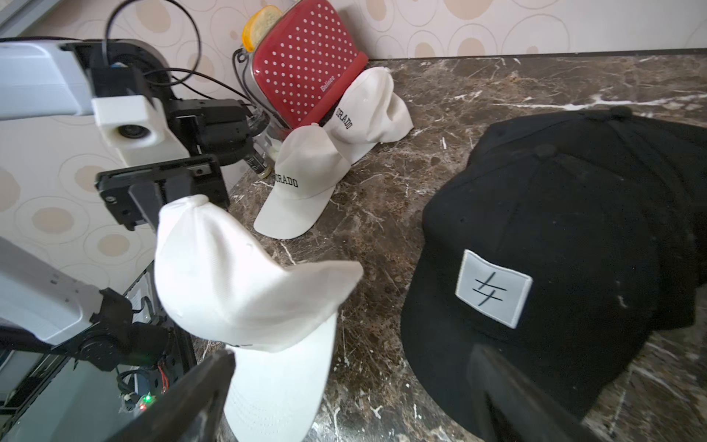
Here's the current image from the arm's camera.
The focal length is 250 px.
The gap between the jaw tips and the black brim is about 7.0 inches.
From the end effector fingertips to the black cap it is 6.1 inches.
